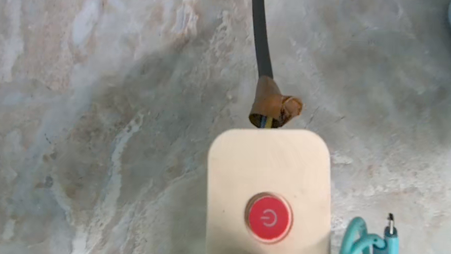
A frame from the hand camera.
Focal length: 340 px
The red power button at (269, 214) measures 16 mm across.
The beige power strip is at a depth of 126 mm.
